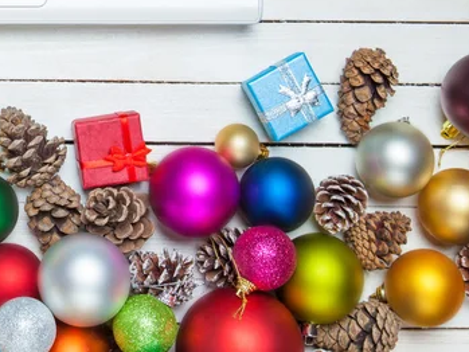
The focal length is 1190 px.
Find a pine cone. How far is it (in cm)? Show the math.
Position in the image: (364, 90)
Opposite edges: (347, 139), (379, 49)
Size in the image = √((379 - 347)² + (139 - 49)²) = 96 px
Actual size ≈ 6.1 cm
Depth = focal length · actual size / size in the image = 1190 · 6.1 / 96 = 75.6 cm
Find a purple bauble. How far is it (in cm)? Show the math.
Position in the image: (194, 192)
Opposite edges: (168, 155), (221, 229)
Size in the image = √((221 - 168)² + (229 - 155)²) = 91 px
Actual size ≈ 5.6 cm
Depth = focal length · actual size / size in the image = 1190 · 5.6 / 91 = 73.2 cm
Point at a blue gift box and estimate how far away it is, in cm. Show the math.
Position in the image: (288, 97)
Opposite edges: (262, 121), (313, 71)
Size in the image = √((313 - 262)² + (121 - 71)²) = 71 px
Actual size ≈ 4.5 cm
Depth = focal length · actual size / size in the image = 1190 · 4.5 / 71 = 75.4 cm
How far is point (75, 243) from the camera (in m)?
0.718
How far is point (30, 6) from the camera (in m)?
0.739
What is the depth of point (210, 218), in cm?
72.7
